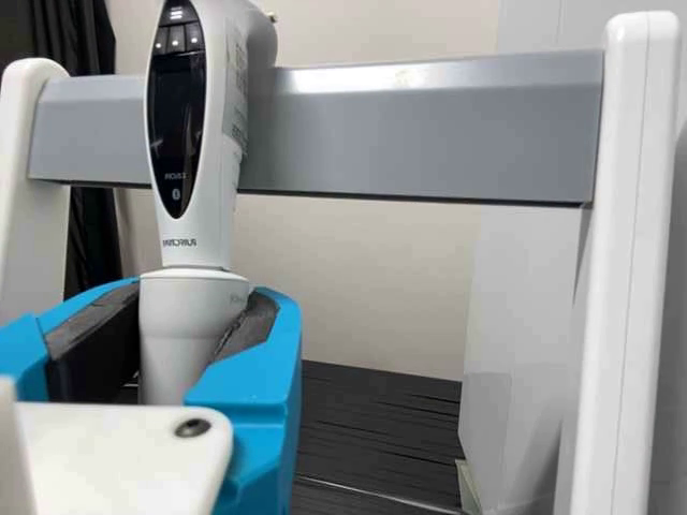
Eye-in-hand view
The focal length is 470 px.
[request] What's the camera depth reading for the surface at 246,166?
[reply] 0.192 metres
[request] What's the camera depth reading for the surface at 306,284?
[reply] 0.954 metres
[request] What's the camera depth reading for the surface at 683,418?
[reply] 0.170 metres
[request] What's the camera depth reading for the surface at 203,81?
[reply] 0.116 metres
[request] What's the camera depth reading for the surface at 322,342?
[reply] 0.971 metres
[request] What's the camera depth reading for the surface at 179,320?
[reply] 0.111 metres
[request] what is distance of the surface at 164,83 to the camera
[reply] 0.117 metres
